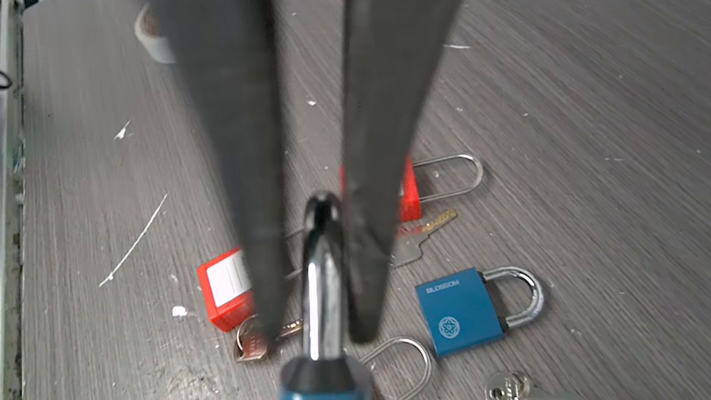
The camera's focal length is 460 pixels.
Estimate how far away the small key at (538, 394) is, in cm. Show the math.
Actual size ≈ 4.2 cm
Edge pixels: (487, 394), (578, 394)
Apparent size = 578 - 487 = 91 px
Depth = focal length * actual size / apparent size = 460 * 4.2 / 91 = 21.2 cm
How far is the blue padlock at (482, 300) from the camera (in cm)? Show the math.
Actual size ≈ 3.6 cm
Edge pixels: (472, 268), (495, 338)
Apparent size = sqrt((495 - 472)^2 + (338 - 268)^2) = 74 px
Depth = focal length * actual size / apparent size = 460 * 3.6 / 74 = 22.4 cm
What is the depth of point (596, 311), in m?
0.23
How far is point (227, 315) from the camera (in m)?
0.27
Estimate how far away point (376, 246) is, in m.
0.07
